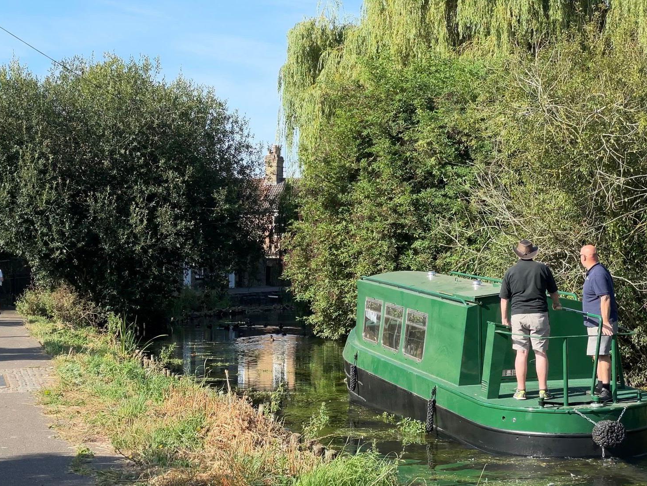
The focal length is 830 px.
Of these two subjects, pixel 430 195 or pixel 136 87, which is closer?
pixel 430 195

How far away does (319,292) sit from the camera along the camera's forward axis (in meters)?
21.5

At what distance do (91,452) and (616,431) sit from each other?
5.68 metres

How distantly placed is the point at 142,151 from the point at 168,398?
1419cm

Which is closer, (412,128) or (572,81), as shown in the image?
(572,81)

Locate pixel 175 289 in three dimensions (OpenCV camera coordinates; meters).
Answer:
(-4.49, 1.43, 25.52)

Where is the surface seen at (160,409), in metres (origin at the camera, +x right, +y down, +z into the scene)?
(-1.76, 1.80, 9.10)

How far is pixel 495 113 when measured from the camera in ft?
50.1

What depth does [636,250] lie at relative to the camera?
1420 cm

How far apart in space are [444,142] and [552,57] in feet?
12.8

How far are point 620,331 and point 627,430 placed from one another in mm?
5376

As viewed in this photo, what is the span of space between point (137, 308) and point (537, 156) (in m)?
13.7

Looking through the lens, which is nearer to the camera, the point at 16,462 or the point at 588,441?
the point at 16,462

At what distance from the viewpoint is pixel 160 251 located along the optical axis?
919 inches

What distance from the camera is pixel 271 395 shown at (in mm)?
13861

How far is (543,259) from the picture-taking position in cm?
1458

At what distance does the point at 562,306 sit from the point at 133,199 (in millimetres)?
14364

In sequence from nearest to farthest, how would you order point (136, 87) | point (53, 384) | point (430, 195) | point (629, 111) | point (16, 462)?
point (16, 462) < point (53, 384) < point (629, 111) < point (430, 195) < point (136, 87)

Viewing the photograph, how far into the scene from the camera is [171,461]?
712 cm

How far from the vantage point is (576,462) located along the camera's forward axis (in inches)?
368

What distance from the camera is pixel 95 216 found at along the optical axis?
22405 mm

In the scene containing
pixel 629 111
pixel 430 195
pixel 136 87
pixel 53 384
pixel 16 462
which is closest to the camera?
pixel 16 462

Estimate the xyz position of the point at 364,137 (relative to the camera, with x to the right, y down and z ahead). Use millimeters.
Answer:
(1029, -2662, 21037)
